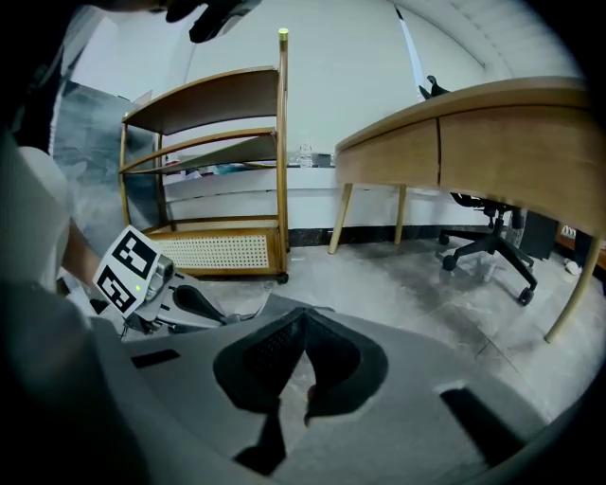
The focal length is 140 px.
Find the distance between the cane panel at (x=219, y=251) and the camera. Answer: 385mm
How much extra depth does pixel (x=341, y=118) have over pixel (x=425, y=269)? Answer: 213mm
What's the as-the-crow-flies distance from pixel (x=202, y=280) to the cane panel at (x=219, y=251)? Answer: 160mm
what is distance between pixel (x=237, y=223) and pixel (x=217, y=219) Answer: 106mm
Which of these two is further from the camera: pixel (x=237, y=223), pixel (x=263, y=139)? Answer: pixel (x=237, y=223)
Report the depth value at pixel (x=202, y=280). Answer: 429mm
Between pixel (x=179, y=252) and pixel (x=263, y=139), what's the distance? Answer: 428mm
